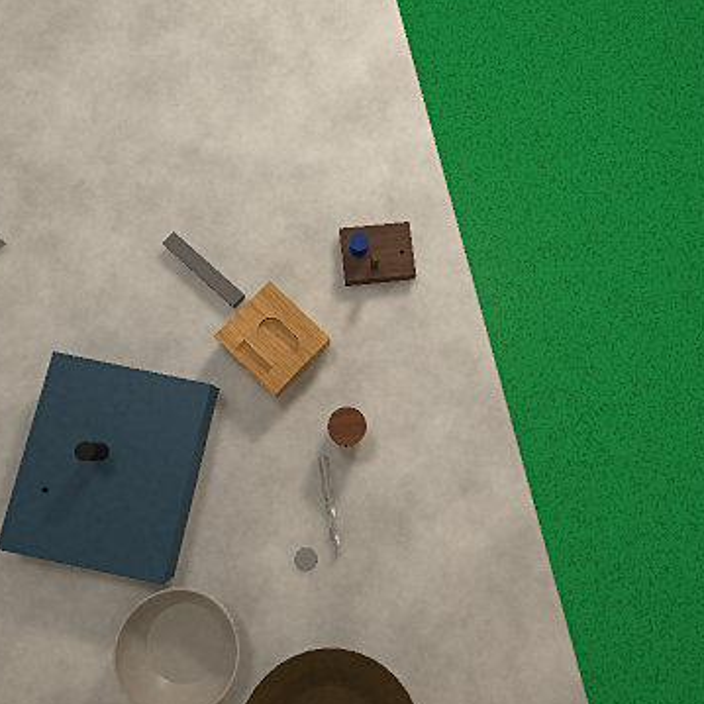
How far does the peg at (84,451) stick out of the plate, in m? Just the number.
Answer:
0.03
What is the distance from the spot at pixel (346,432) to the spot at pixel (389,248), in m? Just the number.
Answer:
0.17
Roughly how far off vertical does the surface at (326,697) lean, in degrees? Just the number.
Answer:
89
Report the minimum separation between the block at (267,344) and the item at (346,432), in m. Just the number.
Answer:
0.05
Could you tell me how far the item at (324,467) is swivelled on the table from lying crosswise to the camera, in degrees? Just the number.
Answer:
81
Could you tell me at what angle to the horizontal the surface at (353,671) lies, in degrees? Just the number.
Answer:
27
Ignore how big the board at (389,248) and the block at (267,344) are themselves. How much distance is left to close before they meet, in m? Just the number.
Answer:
0.05
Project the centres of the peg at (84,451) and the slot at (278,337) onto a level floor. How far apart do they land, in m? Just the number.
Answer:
0.17
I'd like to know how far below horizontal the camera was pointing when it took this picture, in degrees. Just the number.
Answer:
81
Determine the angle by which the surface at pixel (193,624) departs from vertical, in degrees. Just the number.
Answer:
90
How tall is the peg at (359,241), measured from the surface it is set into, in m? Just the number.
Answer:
0.02
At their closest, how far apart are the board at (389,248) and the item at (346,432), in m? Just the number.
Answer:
0.11
